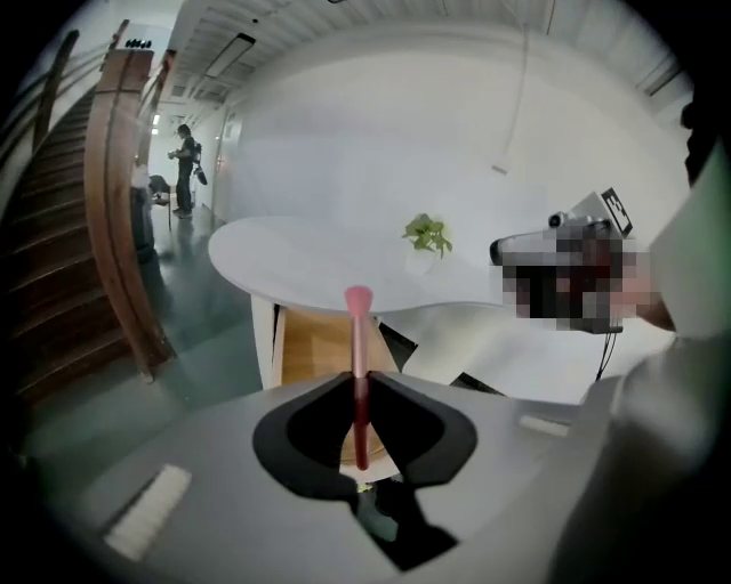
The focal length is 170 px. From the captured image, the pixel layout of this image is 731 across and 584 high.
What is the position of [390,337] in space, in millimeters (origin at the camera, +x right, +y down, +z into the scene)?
(230, 396, 1399)

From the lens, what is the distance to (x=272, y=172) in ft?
4.993

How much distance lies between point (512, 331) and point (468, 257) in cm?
57.0

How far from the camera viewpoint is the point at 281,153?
1.390 metres

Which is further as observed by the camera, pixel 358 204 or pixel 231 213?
pixel 231 213

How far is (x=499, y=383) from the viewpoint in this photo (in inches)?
39.96

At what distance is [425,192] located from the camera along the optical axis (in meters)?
0.923

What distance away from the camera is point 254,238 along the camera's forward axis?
0.339 meters

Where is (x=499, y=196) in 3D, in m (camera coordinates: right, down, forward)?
(0.745, -0.507, 0.723)

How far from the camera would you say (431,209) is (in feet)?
3.074

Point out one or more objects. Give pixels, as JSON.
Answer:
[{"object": "pink-tipped stick", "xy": [359, 343]}]

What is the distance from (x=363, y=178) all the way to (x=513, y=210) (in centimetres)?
95.6

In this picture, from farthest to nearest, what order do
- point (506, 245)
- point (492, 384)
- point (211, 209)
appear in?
1. point (211, 209)
2. point (492, 384)
3. point (506, 245)

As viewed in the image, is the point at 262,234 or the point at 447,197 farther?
the point at 447,197

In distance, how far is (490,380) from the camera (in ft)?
3.438

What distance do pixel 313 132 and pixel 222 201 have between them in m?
2.332

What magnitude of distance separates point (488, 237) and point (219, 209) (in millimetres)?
3831

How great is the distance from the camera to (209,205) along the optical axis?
8.895 feet
